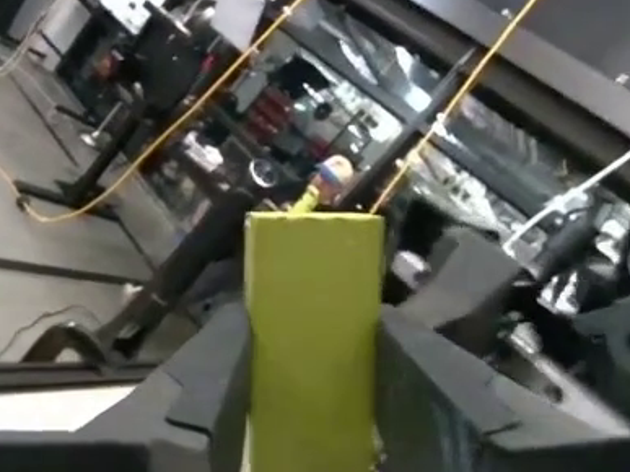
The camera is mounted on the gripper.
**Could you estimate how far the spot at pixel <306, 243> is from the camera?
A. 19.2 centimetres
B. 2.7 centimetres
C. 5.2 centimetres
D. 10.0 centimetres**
D

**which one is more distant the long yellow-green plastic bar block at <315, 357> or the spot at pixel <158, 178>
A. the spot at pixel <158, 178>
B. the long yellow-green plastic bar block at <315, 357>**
A

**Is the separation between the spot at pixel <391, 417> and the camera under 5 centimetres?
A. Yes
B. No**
B

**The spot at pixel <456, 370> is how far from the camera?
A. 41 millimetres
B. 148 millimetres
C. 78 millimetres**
C

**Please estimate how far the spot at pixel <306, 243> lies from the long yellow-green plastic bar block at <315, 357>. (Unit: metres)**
0.022 metres

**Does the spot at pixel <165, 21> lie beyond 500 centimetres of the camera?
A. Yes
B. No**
B

